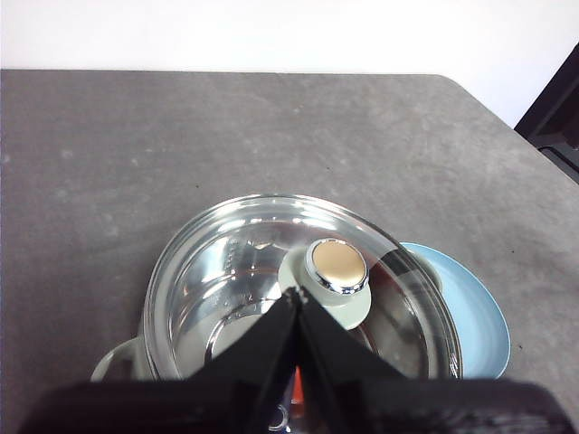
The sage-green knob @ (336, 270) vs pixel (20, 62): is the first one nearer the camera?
Yes.
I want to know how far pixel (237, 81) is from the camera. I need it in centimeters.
78cm.
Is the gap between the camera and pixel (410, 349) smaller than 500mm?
Yes.
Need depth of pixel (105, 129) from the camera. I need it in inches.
23in.
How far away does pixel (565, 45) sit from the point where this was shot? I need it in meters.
1.28m.
